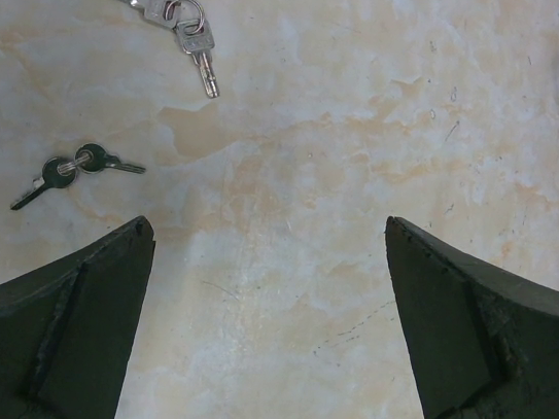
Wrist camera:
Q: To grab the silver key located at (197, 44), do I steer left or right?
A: left
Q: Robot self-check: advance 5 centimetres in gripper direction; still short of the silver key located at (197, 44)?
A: yes
